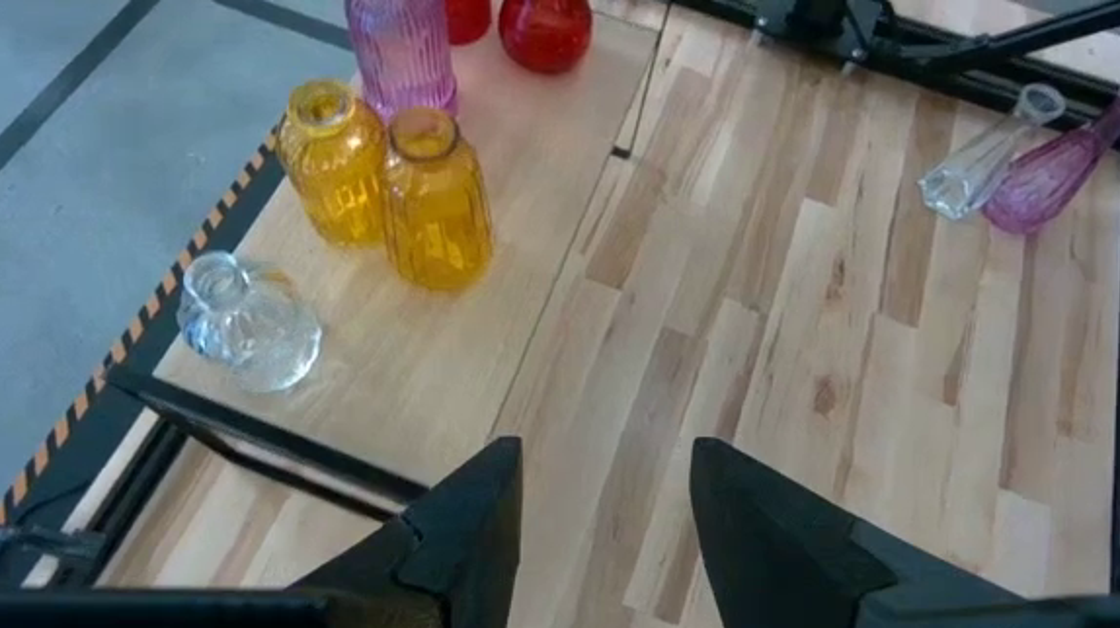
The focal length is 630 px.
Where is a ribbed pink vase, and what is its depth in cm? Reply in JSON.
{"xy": [400, 38], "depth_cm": 37.6}
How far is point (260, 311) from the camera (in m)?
0.325
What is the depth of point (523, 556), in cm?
48.1
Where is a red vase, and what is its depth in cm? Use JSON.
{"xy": [547, 38], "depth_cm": 44.7}
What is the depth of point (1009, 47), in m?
0.634
